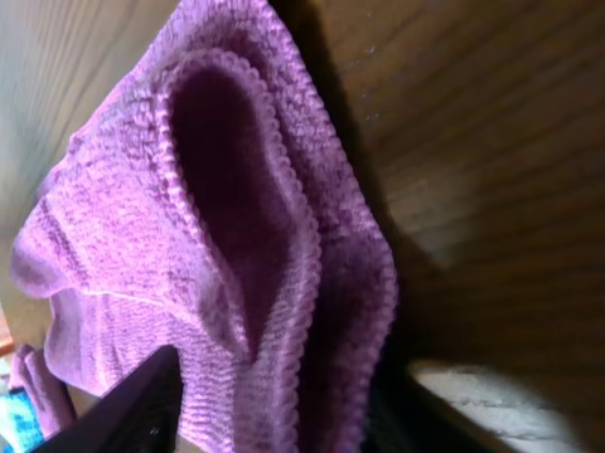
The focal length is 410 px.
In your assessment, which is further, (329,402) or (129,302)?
(129,302)

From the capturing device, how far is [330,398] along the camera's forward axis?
0.08 metres

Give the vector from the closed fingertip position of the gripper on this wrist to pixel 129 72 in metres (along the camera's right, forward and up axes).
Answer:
(-0.050, 0.040, 0.088)

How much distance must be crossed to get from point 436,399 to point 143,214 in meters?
0.08

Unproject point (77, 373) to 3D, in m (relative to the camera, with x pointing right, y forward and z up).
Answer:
(-0.129, 0.223, -0.085)

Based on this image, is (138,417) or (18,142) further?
(18,142)

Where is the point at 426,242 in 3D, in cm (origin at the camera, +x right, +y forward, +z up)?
(2.2, 7.7, -0.3)

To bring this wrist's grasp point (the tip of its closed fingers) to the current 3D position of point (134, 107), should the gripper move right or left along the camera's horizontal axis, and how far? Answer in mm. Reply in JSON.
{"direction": "left", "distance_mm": 25}

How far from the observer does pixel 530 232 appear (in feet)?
0.21

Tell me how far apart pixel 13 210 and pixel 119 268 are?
35.1cm

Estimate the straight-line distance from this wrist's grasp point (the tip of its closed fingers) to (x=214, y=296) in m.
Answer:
0.02

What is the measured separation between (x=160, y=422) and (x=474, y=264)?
0.06 m

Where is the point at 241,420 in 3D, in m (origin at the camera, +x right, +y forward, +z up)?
(-0.013, 0.087, -0.042)

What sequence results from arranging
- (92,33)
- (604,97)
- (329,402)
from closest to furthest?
1. (604,97)
2. (329,402)
3. (92,33)

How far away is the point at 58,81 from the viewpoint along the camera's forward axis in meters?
0.20

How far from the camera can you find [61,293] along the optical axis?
0.793 feet

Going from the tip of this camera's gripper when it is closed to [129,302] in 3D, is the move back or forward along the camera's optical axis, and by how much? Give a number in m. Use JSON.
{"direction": "forward", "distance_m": 0.070}

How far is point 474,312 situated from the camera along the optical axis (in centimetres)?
7.3

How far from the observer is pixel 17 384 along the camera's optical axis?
415mm

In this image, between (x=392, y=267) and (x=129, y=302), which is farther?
(x=129, y=302)

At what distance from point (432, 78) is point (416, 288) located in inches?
1.49

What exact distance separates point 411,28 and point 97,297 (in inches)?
7.40

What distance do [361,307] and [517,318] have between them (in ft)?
0.09

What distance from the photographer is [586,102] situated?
0.183ft

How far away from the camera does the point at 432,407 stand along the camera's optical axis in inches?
3.34

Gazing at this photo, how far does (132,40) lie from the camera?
13.6 cm

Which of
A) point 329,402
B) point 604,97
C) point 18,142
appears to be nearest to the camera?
point 604,97
